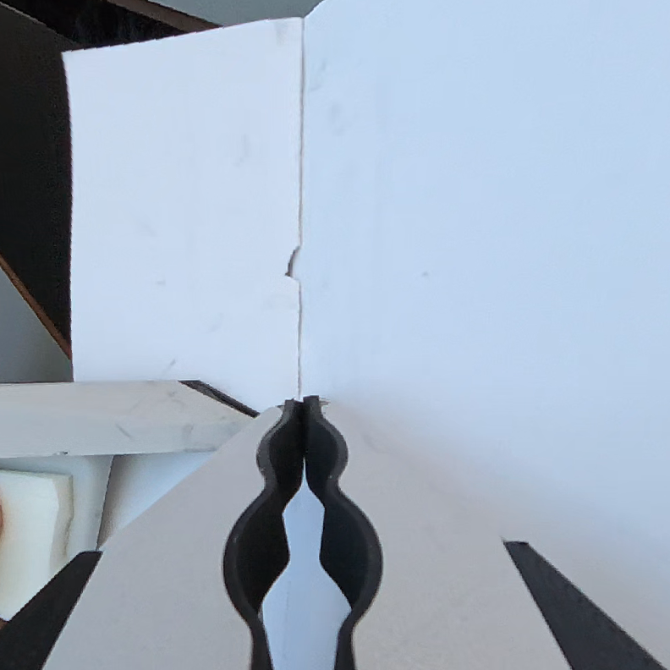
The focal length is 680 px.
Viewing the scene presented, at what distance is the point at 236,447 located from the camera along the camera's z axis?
0.118m

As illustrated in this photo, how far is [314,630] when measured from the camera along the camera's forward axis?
141mm

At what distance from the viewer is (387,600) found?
0.271 feet

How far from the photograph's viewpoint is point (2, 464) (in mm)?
157

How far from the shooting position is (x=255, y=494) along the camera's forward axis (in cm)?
10.4

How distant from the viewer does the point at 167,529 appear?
0.096 m

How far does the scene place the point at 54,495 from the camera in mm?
152
